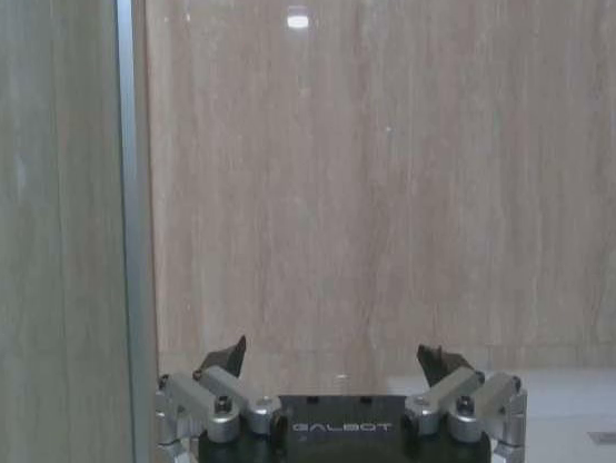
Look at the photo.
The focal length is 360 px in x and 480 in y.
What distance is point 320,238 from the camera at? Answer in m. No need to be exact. Approximately 0.61 m.
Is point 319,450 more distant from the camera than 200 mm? no
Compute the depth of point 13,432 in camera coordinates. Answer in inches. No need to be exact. It's roughly 24 in from the lens.
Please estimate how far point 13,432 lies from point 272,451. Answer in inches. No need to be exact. I get 28 in.
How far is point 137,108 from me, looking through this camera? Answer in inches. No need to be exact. I'd estimate 23 in.
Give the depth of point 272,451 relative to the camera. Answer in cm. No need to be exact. About 11 cm from the camera.
